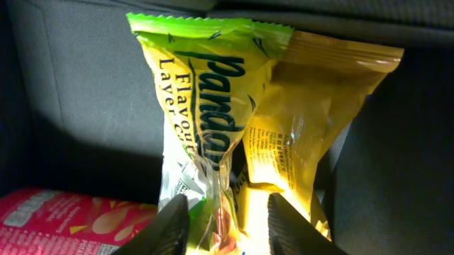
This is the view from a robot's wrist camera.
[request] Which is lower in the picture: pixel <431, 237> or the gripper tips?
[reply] In the picture, pixel <431, 237> appears lower than the gripper tips.
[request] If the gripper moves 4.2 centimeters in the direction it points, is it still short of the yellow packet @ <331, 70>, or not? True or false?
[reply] False.
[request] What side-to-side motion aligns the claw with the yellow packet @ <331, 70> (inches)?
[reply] In the left-right direction, the yellow packet @ <331, 70> is displaced from the claw by 1.7 inches right.
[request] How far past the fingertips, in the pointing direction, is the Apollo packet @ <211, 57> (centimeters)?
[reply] Only counting the approach direction, the Apollo packet @ <211, 57> is forward of the fingertip plane by 0.9 centimeters.
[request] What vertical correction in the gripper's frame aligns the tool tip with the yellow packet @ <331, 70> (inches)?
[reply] In the gripper's frame, the vertical correction needed to align with the yellow packet @ <331, 70> is 2.1 inches up.
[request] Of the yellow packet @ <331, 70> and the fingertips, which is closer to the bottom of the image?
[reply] The fingertips are closer to the bottom edge than the yellow packet @ <331, 70>.
